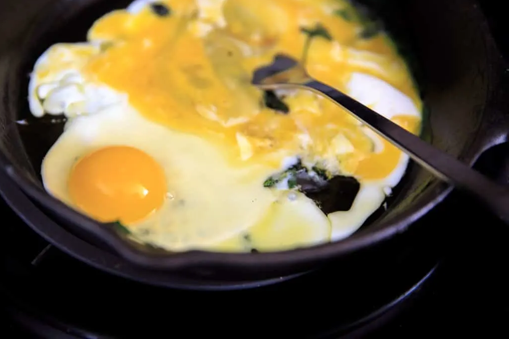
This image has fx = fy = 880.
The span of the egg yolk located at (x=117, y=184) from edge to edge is 4 cm.
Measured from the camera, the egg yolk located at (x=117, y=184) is 35 cm away.
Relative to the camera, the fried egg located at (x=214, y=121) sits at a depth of 39 cm.
